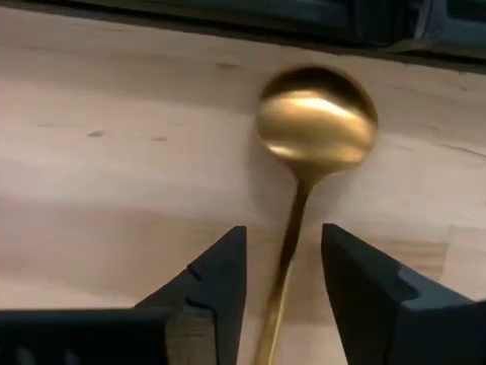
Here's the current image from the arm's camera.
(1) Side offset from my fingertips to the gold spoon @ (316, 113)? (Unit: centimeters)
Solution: 1.0 centimeters right
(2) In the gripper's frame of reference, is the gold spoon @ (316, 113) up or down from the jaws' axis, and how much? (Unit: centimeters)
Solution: 3.9 centimeters up
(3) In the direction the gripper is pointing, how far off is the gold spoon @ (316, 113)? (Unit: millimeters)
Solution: roughly 16 millimeters
